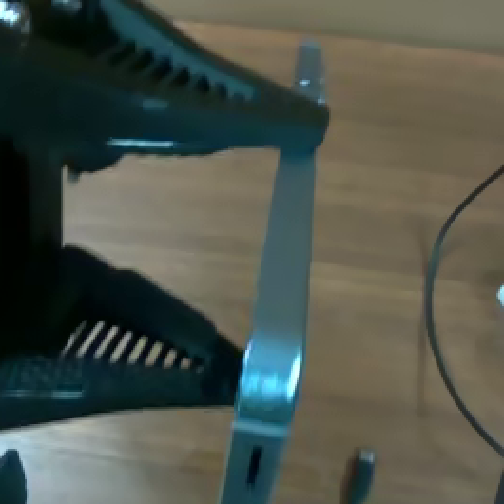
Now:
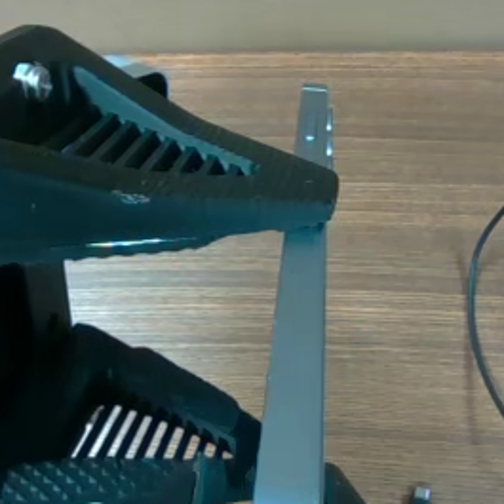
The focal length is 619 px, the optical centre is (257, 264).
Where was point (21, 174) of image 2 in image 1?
[55, 62]
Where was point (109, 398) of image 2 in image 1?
[93, 315]
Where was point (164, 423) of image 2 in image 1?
[144, 337]
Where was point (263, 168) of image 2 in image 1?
[264, 95]
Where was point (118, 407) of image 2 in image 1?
[102, 323]
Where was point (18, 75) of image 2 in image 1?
out of view
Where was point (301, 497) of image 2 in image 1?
[289, 338]
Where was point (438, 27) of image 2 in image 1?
[423, 23]
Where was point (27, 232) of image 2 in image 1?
[53, 118]
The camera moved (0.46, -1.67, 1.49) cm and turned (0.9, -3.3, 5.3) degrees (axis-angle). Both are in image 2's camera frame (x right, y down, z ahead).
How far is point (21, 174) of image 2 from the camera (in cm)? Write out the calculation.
Same point in image 1: (55, 62)
Lens distortion: small
Without the rotation = (55, 62) rotated by (-0.9, 3.3, -5.3) degrees = (78, 94)
Parallax in y = 94 - 174 = -80 px
Pixels from centre = 94 - 264 = -170 px
Depth = (focal length × move down - pixels from centre × move ahead) / parallax = (619 × (-1.67) - (-170) × 1.49) / (-80) = (-1033.73 - (-253.3)) / (-80) = -780.43 / (-80) = 9.8 cm
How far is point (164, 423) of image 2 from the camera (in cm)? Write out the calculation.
Same point in image 1: (144, 337)
Lens distortion: small
Without the rotation = (144, 337) rotated by (-0.9, 3.3, -5.3) degrees = (188, 355)
Parallax in y = 355 - 423 = -68 px
Pixels from centre = 355 - 264 = 91 px
Depth = (focal length × move down - pixels from centre × move ahead) / parallax = (619 × (-1.67) - 91 × 1.49) / (-68) = (-1033.73 - 135.59) / (-68) = -1169.32 / (-68) = 17.2 cm
